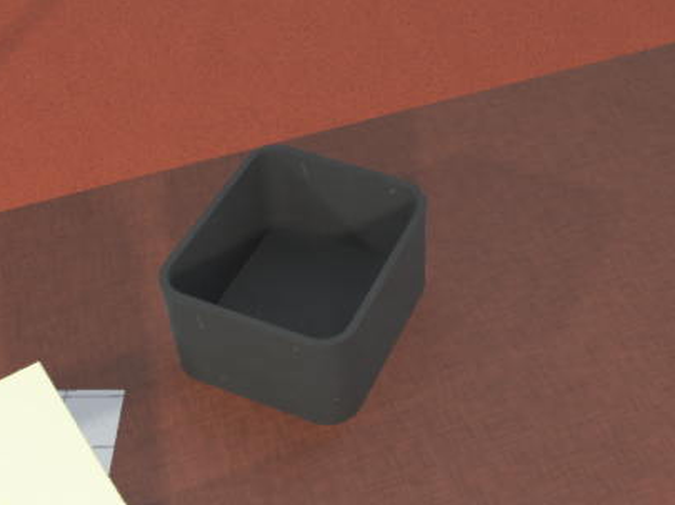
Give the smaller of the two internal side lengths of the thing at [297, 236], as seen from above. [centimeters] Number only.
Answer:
14
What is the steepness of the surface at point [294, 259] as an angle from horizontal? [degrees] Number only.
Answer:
0
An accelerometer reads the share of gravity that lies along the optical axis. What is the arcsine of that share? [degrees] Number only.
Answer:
47
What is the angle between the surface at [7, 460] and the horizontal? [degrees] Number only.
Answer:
0
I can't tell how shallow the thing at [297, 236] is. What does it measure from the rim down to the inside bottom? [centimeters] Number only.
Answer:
9
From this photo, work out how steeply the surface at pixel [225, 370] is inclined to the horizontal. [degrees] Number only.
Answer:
90
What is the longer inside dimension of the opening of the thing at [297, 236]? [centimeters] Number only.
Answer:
16
